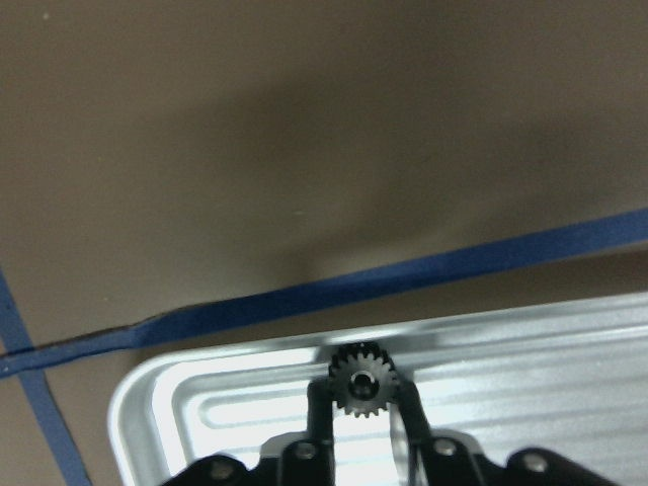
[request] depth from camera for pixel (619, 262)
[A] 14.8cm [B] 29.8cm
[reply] A
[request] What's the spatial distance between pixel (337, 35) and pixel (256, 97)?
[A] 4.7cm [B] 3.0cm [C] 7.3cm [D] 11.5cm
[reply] B
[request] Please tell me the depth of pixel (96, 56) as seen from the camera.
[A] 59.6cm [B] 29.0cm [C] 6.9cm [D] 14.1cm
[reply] D
